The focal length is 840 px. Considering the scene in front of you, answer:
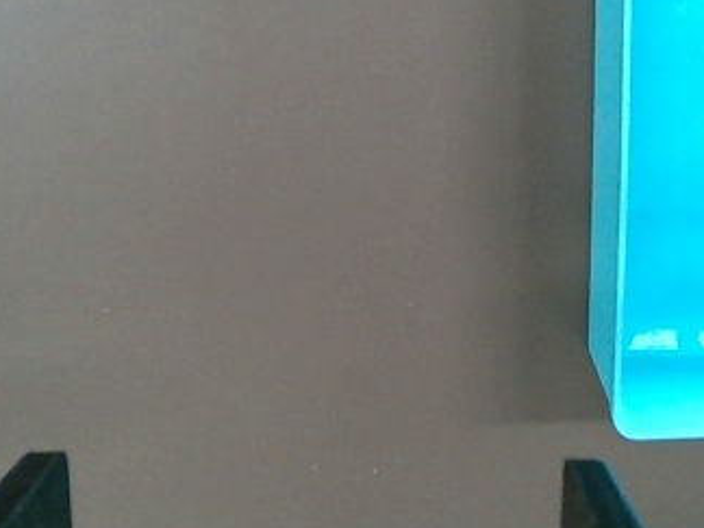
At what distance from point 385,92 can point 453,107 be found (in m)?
0.046

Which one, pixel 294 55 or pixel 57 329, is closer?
pixel 294 55

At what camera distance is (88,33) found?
1.783 ft

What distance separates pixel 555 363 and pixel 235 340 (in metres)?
0.221

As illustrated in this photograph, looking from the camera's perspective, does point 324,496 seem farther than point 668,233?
Yes

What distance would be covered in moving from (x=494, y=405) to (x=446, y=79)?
0.229 meters

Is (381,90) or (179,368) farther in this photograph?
(179,368)

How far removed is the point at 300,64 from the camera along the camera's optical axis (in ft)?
1.782

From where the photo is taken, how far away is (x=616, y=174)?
1.560ft

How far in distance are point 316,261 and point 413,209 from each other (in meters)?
0.075

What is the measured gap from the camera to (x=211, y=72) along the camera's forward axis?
0.547 metres

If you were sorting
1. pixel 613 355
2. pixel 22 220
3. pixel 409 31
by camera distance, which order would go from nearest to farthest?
pixel 613 355 → pixel 409 31 → pixel 22 220

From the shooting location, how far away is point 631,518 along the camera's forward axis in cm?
12.8

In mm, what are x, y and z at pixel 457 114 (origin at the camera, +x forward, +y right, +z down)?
(547, 70, -99)

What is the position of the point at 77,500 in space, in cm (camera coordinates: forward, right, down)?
(62.8, -19.6, 16.8)

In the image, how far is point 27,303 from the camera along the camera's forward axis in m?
0.592

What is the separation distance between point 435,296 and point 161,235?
19.1 cm

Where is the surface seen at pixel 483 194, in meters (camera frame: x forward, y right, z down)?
(0.560, 0.088, -0.047)

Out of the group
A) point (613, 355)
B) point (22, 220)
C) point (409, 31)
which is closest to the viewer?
point (613, 355)

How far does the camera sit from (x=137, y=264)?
582 millimetres

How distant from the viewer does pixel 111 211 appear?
0.573 metres

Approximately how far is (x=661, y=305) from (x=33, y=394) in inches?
17.33

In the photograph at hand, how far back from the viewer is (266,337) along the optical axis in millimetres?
592
